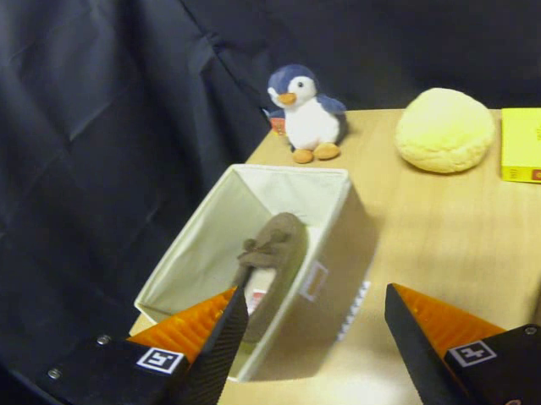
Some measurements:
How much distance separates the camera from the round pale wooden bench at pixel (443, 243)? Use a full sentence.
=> From the viewpoint of this photo, the round pale wooden bench at pixel (443, 243) is 34.5 cm away.
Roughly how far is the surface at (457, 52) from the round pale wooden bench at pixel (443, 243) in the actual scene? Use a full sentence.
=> The estimated distance from the round pale wooden bench at pixel (443, 243) to the surface at (457, 52) is 49.3 cm.
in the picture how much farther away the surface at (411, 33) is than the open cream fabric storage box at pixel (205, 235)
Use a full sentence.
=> The camera's distance to the surface at (411, 33) is greater than its distance to the open cream fabric storage box at pixel (205, 235) by 7.1 cm.
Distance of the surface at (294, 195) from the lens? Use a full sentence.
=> The camera sees the surface at (294, 195) at a depth of 39.7 cm.
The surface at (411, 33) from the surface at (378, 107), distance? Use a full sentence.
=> The distance from the surface at (411, 33) to the surface at (378, 107) is 29.2 cm.
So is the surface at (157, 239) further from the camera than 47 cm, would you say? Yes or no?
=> Yes.
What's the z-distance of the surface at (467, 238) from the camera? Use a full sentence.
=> Looking through the camera, the surface at (467, 238) is about 32.5 cm away.
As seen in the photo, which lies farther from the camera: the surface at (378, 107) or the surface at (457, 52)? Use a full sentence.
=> Between the surface at (378, 107) and the surface at (457, 52), the one lying at greater depth is the surface at (378, 107).
